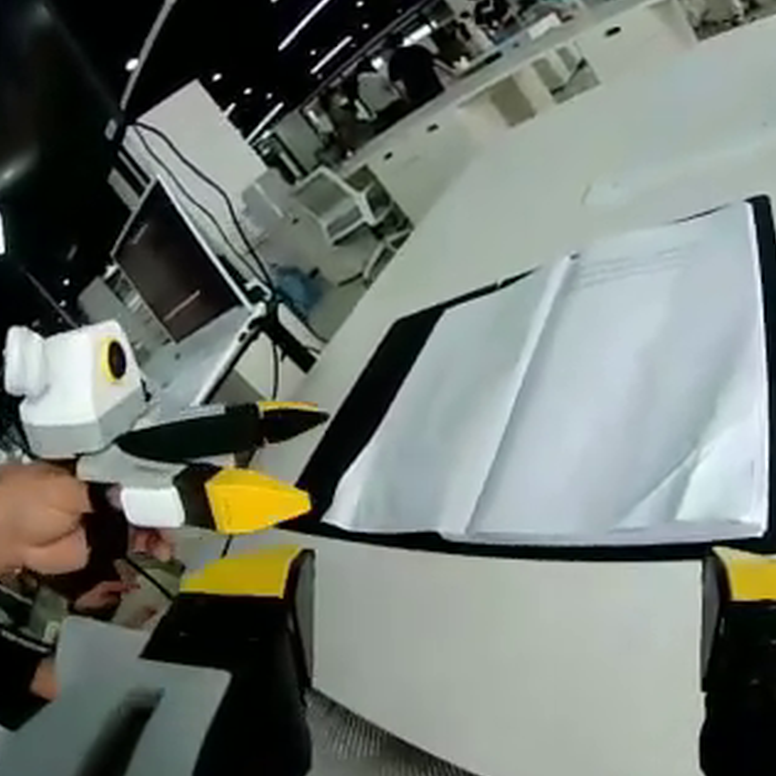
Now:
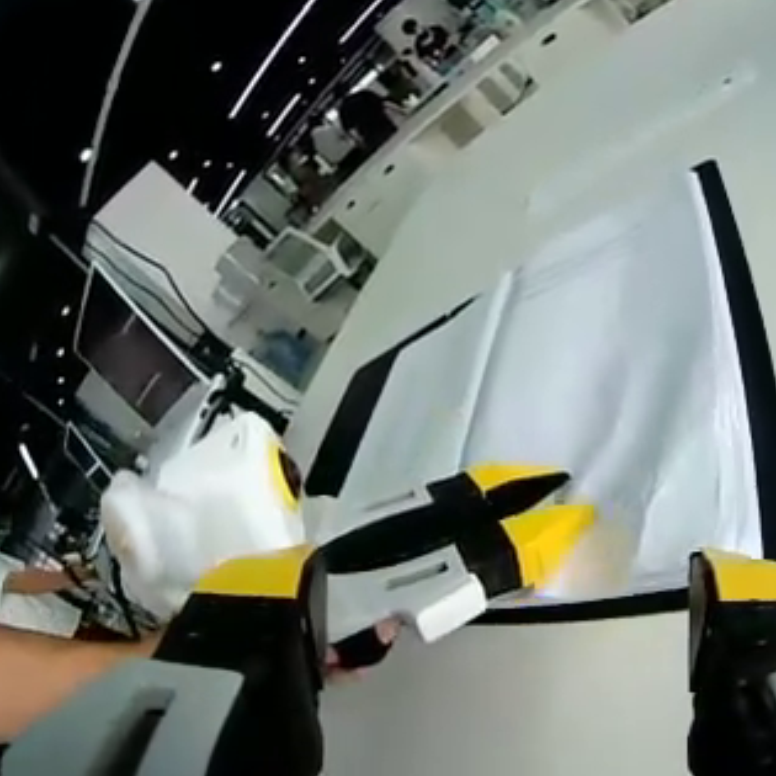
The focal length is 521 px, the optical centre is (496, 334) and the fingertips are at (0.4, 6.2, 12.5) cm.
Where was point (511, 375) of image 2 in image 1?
[564, 351]
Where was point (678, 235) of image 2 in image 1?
[729, 257]
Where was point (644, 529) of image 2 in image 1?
[687, 491]
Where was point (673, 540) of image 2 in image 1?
[711, 505]
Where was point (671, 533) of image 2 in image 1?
[706, 499]
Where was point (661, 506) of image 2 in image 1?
[703, 475]
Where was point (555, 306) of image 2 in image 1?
[611, 297]
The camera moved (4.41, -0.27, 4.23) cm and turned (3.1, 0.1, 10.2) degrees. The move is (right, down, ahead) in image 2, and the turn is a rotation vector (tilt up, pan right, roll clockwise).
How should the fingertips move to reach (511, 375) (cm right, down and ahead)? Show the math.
In image 1: (564, 351)
Lens distortion: small
Corrected for the turn = (564, 351) rotated by (-3.1, -0.1, -10.2) degrees = (568, 367)
Disparity in x = 568 - 511 = 57 px
Pixels from centre = 568 - 496 = 72 px
Depth = (focal length * move right - pixels from centre * move ahead) / disparity = (521 * 4.41 - 72 * 4.23) / 57 = (2297.61 - 304.56) / 57 = 1993.05 / 57 = 35.0 cm
Right of the camera = (x - centre x) * depth / focal length = (511 - 496) * 35.0 / 521 = 1.0 cm
Down from the camera = (y - centre y) * depth / focal length = (375 - 334) * 35.0 / 521 = 2.8 cm
From the fingertips = (right, down, depth) - fingertips = (1.0, 2.8, 35.0) - (0.4, 6.2, 12.5) = (0.6, -3.4, 22.5) cm
Would closing now pinch that exact spot? no
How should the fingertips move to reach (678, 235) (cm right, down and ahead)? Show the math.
In image 1: (729, 257)
Lens distortion: too large to triangulate
Depth by eye ~ 32.9 cm
Right of the camera ~ 12.1 cm
Down from the camera ~ -6.6 cm
From the fingertips = (right, down, depth) - fingertips = (12.1, -6.6, 32.9) - (0.4, 6.2, 12.5) = (11.7, -12.8, 20.4) cm
Would closing now pinch that exact spot? no
